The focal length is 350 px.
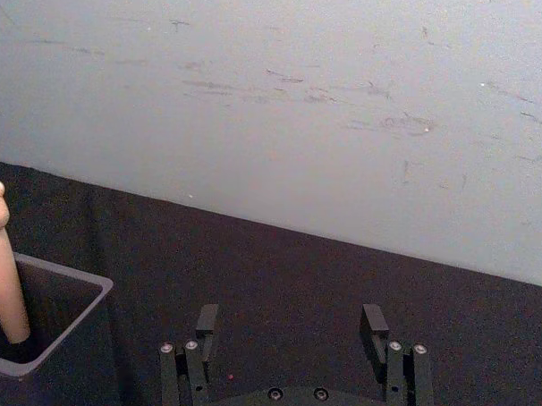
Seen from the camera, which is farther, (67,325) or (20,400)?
(67,325)

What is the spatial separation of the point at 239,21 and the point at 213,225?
0.760ft

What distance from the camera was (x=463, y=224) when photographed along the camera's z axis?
404mm

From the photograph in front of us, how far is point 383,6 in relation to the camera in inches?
12.76

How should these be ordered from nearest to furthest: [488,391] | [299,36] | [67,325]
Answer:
1. [67,325]
2. [488,391]
3. [299,36]

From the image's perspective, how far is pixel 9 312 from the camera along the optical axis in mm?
171

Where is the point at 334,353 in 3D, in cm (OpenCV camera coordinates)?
(5.4, 12.8, 29.7)

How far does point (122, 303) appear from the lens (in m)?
0.314

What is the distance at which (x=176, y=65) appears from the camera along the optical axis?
39.9 cm

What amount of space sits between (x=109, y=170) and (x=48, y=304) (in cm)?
34.5

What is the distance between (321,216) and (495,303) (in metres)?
0.213

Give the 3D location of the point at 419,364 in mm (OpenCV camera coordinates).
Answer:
(54, 59, 126)

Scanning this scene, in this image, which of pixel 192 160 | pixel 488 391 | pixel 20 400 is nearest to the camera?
pixel 20 400

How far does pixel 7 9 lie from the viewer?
1.367 feet

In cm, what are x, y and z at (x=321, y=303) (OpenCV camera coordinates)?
(4.9, 9.8, 34.4)

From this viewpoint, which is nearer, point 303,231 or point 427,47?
point 427,47

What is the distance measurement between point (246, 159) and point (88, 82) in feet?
0.714

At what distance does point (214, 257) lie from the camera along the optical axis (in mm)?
384

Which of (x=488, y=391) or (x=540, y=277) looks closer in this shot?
(x=488, y=391)

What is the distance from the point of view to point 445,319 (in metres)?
0.345

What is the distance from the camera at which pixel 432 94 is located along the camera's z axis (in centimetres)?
34.9

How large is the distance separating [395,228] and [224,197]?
219mm

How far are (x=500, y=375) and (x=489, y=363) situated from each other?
1.1cm
